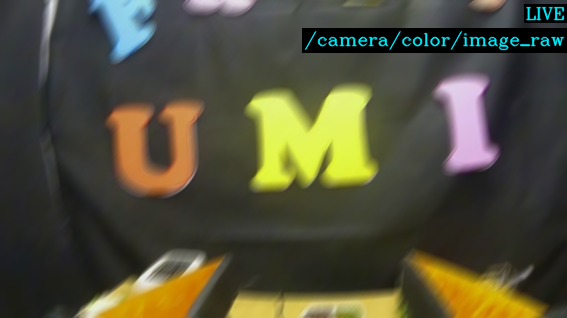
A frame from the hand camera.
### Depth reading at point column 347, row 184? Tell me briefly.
89.4 cm, roughly.

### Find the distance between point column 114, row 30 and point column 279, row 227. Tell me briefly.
About 89.4 cm apart.

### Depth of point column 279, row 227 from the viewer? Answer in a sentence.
I'd say 93.1 cm.

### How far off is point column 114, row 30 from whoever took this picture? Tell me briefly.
Somewhere near 92.2 cm.

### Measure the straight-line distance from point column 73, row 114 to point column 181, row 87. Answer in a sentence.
I'd say 43.7 cm.

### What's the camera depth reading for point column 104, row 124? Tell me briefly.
96.2 cm from the camera.

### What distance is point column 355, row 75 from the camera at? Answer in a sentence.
That's 85.8 cm.

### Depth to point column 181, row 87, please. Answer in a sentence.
It's roughly 91.9 cm from the lens.

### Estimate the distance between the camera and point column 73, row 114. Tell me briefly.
Roughly 96.4 cm from the viewpoint.

